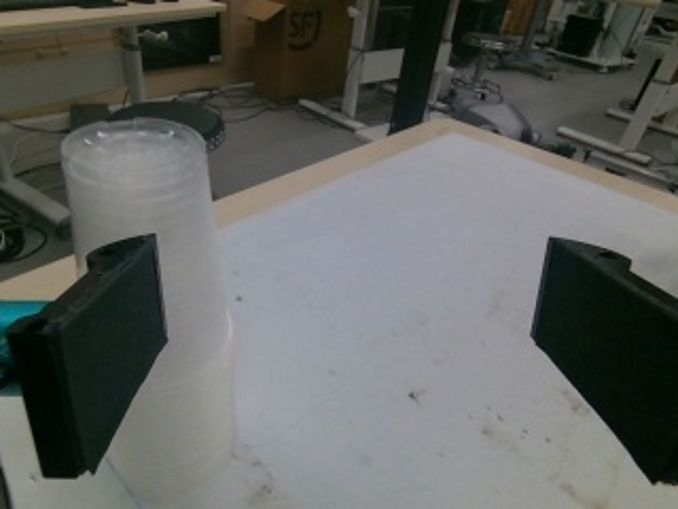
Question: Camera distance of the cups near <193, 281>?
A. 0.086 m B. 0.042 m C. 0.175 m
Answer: C

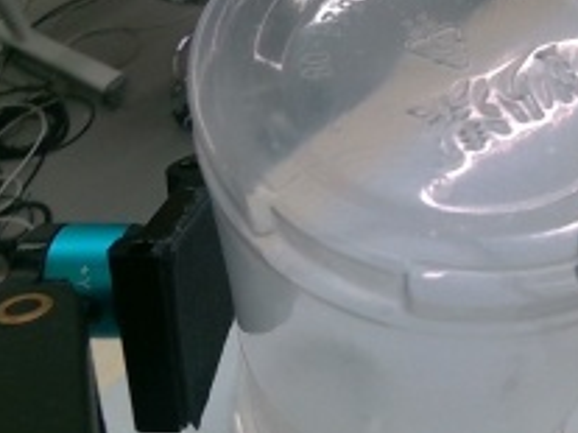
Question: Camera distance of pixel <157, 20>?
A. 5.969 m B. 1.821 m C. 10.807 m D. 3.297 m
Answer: B

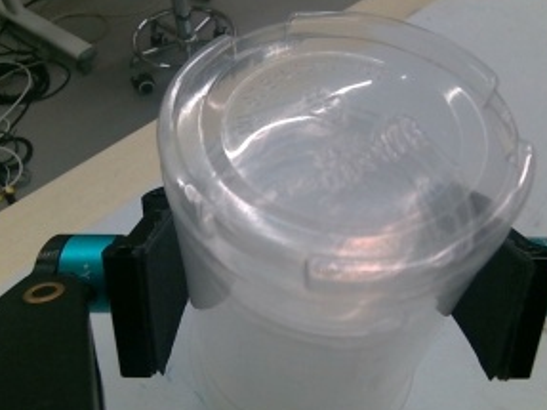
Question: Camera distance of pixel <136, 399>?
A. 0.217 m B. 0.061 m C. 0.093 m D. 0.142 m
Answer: A

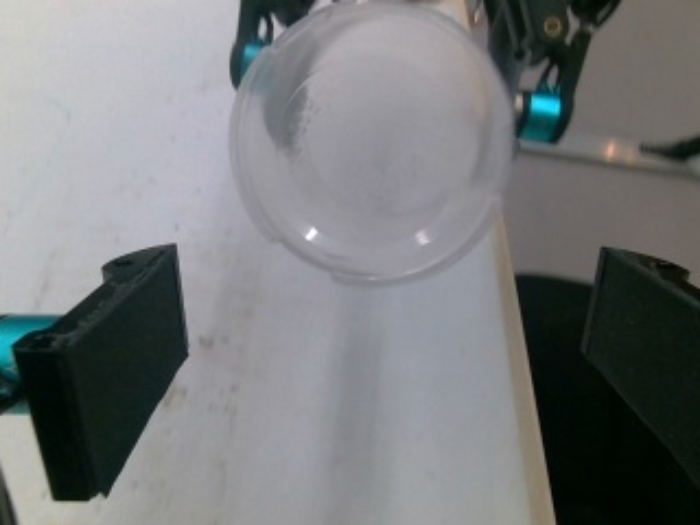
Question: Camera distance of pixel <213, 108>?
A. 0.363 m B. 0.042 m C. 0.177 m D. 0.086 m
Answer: A

